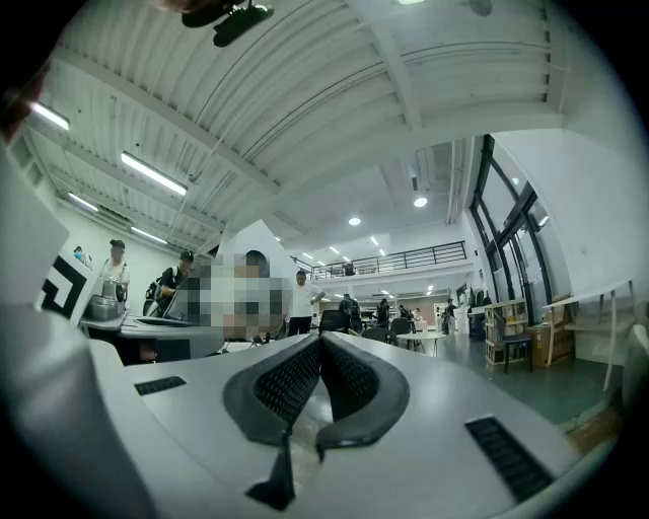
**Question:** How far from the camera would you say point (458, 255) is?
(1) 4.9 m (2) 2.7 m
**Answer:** (1)

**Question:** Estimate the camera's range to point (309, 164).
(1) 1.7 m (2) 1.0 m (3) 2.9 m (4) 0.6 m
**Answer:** (1)

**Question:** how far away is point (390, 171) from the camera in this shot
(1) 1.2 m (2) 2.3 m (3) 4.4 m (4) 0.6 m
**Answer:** (3)

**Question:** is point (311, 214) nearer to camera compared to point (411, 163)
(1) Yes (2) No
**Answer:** (2)

